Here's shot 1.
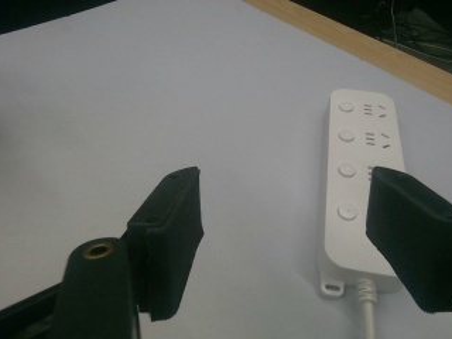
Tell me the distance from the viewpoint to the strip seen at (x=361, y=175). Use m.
0.246

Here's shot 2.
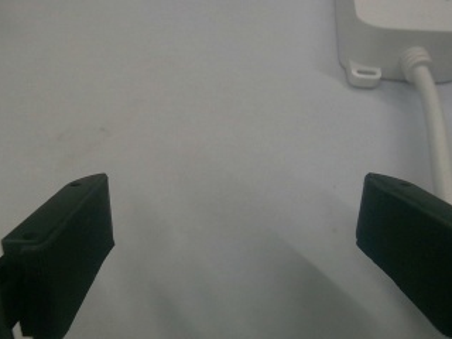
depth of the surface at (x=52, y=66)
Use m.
0.199

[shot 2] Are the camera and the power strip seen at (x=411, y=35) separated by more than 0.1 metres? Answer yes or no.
yes

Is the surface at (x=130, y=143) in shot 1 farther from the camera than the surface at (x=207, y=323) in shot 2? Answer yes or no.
yes

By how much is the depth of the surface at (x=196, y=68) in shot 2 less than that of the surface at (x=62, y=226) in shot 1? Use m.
0.075

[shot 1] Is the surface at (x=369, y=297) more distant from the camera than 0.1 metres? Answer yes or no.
yes

